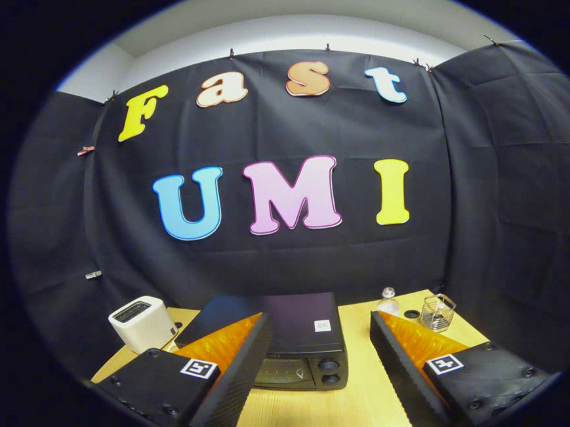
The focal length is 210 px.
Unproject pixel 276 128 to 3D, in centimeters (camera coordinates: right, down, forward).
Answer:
(-4.9, -43.0, 87.5)

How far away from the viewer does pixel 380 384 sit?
0.265m

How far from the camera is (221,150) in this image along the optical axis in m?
0.887

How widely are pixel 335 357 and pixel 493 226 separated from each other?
1.009 metres

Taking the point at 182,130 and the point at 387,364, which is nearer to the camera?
the point at 387,364

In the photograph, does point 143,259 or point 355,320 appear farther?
point 143,259

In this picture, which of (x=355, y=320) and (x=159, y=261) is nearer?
(x=355, y=320)

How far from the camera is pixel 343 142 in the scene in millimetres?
879

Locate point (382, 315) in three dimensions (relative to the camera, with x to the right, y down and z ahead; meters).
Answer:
(0.063, 0.078, 0.118)

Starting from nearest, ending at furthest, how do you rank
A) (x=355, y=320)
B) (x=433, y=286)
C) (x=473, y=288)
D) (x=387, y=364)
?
(x=387, y=364)
(x=355, y=320)
(x=473, y=288)
(x=433, y=286)

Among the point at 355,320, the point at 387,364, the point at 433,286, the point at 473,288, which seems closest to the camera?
the point at 387,364

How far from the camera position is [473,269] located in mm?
731

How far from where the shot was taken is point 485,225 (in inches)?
27.48

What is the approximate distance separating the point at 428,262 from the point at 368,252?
359mm

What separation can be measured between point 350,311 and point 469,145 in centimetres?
109.3

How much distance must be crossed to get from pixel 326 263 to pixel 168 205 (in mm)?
781

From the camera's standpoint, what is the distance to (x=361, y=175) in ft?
2.890

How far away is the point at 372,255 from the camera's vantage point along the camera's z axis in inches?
35.06

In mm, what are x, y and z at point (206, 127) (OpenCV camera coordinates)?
(-375, -461, 883)

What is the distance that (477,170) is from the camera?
73.1 cm

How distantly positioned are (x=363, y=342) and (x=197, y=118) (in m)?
1.197

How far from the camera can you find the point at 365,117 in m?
0.873

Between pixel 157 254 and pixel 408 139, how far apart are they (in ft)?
4.529
